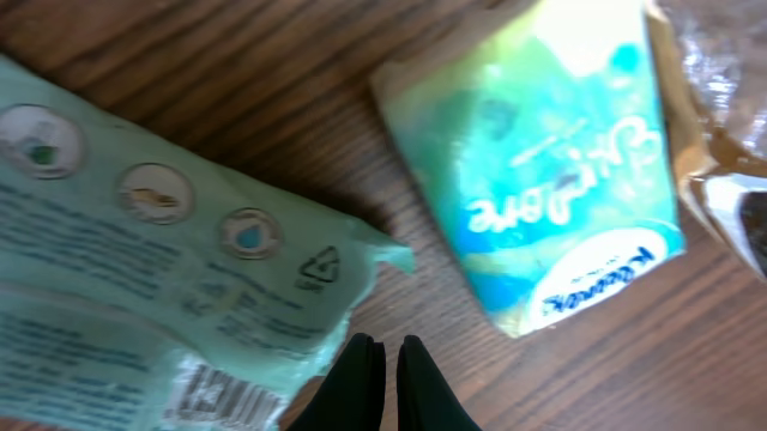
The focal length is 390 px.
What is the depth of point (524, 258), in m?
0.086
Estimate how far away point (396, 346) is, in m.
0.129
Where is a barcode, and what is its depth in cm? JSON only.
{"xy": [213, 399], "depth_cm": 10.0}
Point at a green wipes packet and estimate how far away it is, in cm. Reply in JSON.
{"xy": [520, 108], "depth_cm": 7.2}
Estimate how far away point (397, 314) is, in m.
0.124
